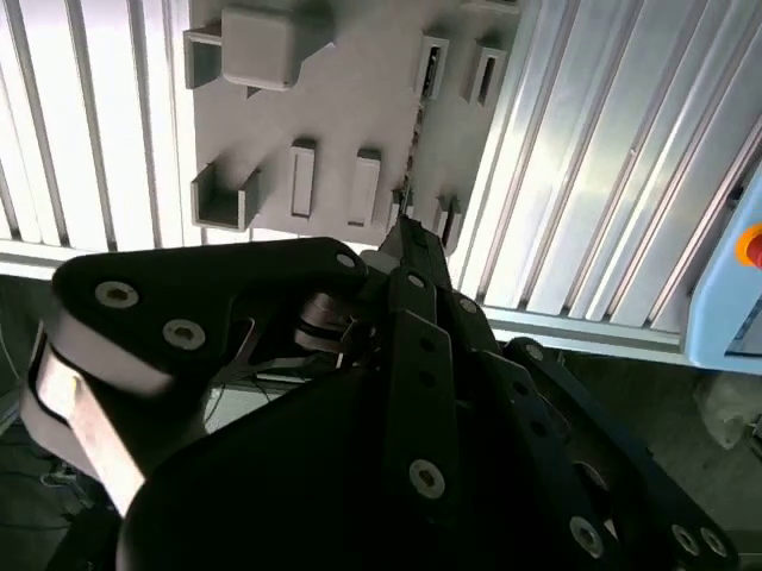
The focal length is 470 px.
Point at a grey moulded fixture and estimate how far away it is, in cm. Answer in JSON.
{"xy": [223, 208], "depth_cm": 35.3}
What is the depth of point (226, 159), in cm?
34.8
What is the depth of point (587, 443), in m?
0.104
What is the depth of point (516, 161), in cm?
35.0
